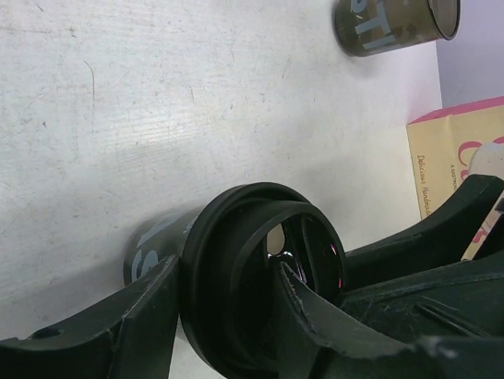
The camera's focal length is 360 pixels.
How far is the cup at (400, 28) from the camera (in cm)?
32.8
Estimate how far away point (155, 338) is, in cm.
10.4
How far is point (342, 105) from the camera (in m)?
0.374
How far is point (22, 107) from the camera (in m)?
0.178
